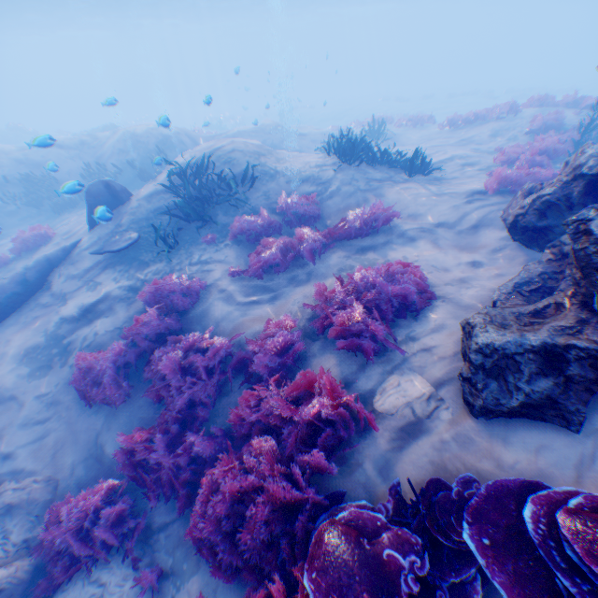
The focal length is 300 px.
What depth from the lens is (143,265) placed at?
311 inches

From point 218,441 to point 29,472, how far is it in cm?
399

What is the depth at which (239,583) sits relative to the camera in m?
3.62

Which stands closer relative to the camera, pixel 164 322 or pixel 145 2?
pixel 164 322

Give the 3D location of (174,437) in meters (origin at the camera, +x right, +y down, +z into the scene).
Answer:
(-2.16, 2.40, 5.18)

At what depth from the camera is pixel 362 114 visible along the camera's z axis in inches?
1492

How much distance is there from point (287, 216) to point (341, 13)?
7780cm

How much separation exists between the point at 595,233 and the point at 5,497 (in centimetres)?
920

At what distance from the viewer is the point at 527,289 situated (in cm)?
451

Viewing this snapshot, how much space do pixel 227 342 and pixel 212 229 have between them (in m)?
4.22

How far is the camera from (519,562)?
7.46 ft

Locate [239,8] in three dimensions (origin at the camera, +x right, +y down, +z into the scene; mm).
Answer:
(-9072, -44361, 45719)

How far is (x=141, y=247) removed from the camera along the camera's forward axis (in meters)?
8.38

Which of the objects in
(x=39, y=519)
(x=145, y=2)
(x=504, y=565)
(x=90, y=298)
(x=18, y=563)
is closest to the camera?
(x=504, y=565)

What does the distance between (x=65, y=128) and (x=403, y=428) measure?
71858mm

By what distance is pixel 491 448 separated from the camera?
3.22 m

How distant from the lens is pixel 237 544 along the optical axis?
145 inches

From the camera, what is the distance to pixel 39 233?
1089 centimetres

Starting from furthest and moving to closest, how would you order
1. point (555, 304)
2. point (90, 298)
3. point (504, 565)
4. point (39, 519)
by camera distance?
point (90, 298) → point (39, 519) → point (555, 304) → point (504, 565)

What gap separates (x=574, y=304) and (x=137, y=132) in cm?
2019

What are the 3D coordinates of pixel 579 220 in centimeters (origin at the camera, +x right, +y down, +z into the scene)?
(283, -79, 301)

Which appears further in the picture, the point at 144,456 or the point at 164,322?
the point at 164,322

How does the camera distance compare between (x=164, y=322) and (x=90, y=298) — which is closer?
(x=164, y=322)
